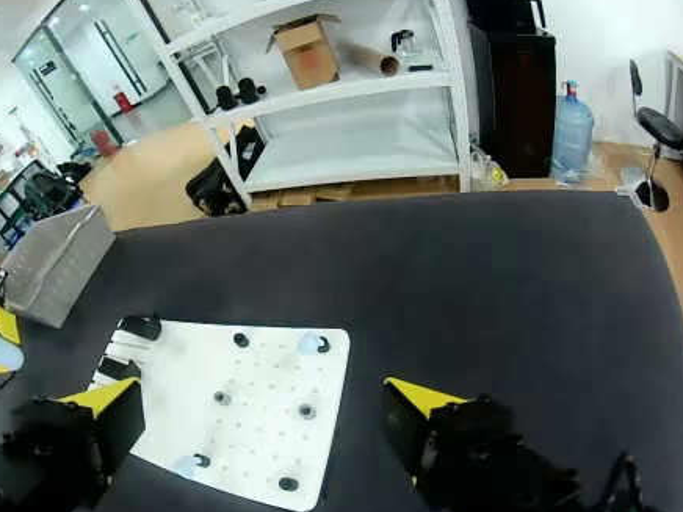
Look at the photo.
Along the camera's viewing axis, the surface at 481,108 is fifty-six inches out.
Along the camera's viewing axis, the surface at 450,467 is three inches out.
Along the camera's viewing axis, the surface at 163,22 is eighty-five inches out.
